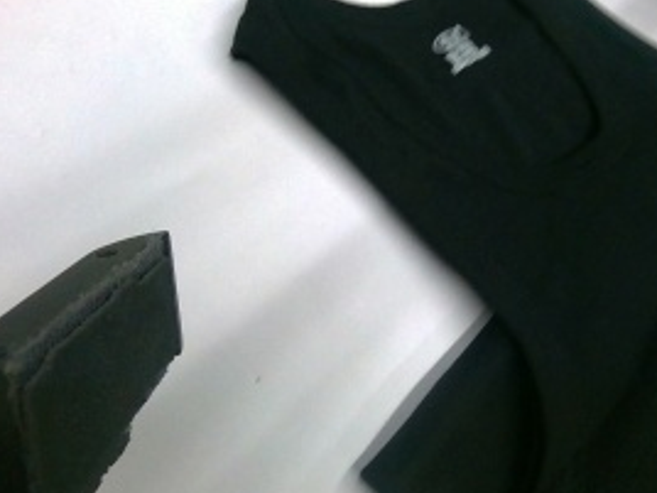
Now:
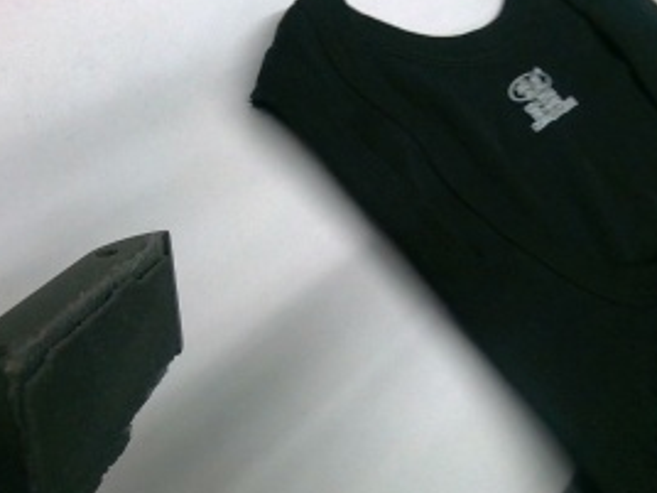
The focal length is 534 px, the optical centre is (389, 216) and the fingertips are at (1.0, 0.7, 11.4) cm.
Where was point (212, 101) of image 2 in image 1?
[202, 57]
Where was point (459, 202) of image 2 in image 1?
[392, 124]
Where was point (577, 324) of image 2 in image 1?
[486, 208]
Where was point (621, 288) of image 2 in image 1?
[523, 183]
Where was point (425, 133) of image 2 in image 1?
[365, 76]
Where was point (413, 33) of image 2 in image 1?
[354, 3]
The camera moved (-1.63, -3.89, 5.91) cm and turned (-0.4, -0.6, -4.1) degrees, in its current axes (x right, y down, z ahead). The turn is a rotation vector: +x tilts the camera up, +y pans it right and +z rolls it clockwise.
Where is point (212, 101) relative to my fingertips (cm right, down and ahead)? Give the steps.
Match in image 1: (202, 57)
Lens distortion: small
Without the rotation = (202, 57) rotated by (0.4, 0.6, 4.1) degrees = (220, 41)
Shift in y = 41 − 101 = -60 px
Pixels from centre = 41 − 216 = -175 px
Depth = (focal length × move down − pixels from centre × move ahead) / shift = (534 × (-3.89) − (-175) × 5.91) / (-60) = (-2077.26 − (-1034.25)) / (-60) = -1043.01 / (-60) = 17.4 cm
Right of the camera = (x − centre x) × depth / focal length = (212 − 389) × 17.4 / 534 = -5.8 cm
Down from the camera = (y − centre y) × depth / focal length = (101 − 216) × 17.4 / 534 = -3.7 cm
From the fingertips = (right, down, depth) − fingertips = (-5.8, -3.7, 17.4) − (1.0, 0.7, 11.4) = (-6.8, -4.4, 6.0) cm
Would closing now pinch that exact spot? no
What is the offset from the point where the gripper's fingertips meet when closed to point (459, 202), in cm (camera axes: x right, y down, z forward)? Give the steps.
Match in image 1: (392, 124)
Lens distortion: small
Without the rotation = (392, 124) rotated by (0.4, 0.6, 4.1) degrees = (404, 121)
Shift in y = 121 − 202 = -81 px
Pixels from centre = 121 − 216 = -95 px
Depth = (focal length × move down − pixels from centre × move ahead) / shift = (534 × (-3.89) − (-95) × 5.91) / (-81) = (-2077.26 − (-561.45)) / (-81) = -1515.81 / (-81) = 18.7 cm
Right of the camera = (x − centre x) × depth / focal length = (459 − 389) × 18.7 / 534 = 2.5 cm
Down from the camera = (y − centre y) × depth / focal length = (202 − 216) × 18.7 / 534 = -0.5 cm
From the fingertips = (right, down, depth) − fingertips = (2.5, -0.5, 18.7) − (1.0, 0.7, 11.4) = (1.5, -1.2, 7.3) cm
Would closing now pinch that exact spot? no
